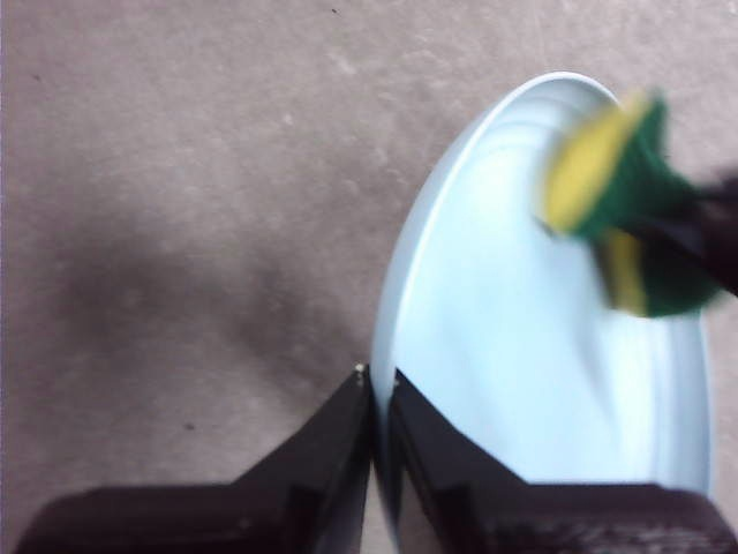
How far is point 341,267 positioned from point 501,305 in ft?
0.592

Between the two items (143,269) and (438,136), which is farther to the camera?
(438,136)

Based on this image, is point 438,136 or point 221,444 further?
point 438,136

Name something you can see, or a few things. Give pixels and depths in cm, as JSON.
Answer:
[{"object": "cloth", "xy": [618, 202], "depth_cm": 20.0}]

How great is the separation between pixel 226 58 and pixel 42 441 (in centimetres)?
27.6

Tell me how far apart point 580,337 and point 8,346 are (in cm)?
27.3

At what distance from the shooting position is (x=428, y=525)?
77 mm

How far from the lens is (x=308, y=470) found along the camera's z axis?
0.082 m

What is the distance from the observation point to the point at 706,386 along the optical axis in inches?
8.99

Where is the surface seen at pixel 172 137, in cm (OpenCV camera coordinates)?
(-13.4, -9.1, 34.3)

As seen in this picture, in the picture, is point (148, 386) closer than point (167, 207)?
Yes

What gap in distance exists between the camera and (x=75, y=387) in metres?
0.268

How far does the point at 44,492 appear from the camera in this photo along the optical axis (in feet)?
0.812

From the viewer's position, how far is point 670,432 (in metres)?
0.225

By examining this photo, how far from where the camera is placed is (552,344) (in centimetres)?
19.1

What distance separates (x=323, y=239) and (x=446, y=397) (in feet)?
0.684

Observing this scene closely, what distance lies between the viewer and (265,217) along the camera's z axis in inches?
13.34

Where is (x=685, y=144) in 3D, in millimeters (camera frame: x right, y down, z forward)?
(297, -129, 509)
